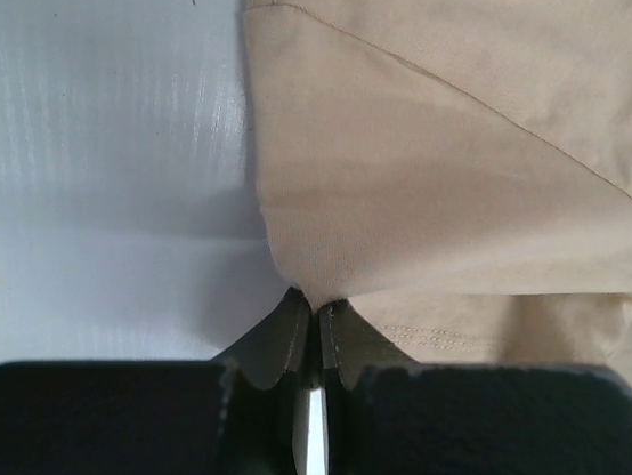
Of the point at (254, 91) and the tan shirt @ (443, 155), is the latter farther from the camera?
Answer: Yes.
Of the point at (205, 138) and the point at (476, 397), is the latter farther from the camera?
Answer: No.
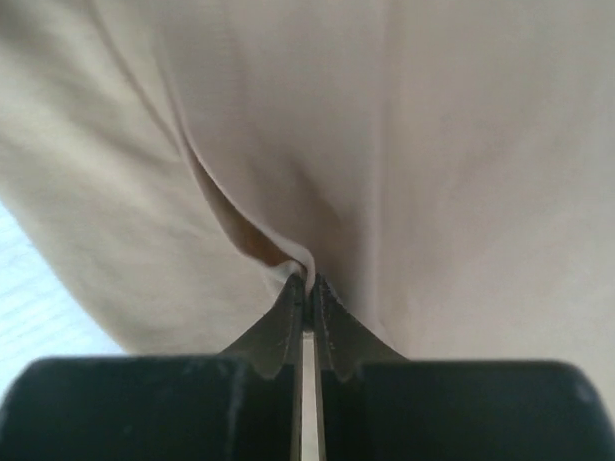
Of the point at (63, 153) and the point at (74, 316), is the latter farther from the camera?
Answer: Yes.
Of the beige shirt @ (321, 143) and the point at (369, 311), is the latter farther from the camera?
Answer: Yes.
